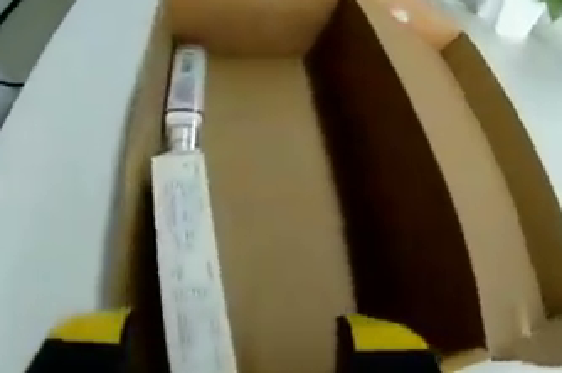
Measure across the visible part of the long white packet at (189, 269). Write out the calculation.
True size ≈ 2.7 cm
Opposite edges: (159, 274), (219, 265)
Size in the image = sqrt((219 - 159)^2 + (274 - 265)^2) = 61 px
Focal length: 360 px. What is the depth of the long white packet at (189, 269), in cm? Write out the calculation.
Depth = focal length * true size / size in the image = 360 * 2.7 / 61 = 15.9 cm
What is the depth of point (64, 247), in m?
0.21
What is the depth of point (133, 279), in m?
0.15
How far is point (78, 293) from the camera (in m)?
0.20
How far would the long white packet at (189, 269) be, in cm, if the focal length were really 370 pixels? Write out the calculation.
Depth = focal length * true size / size in the image = 370 * 2.7 / 61 = 16.4 cm
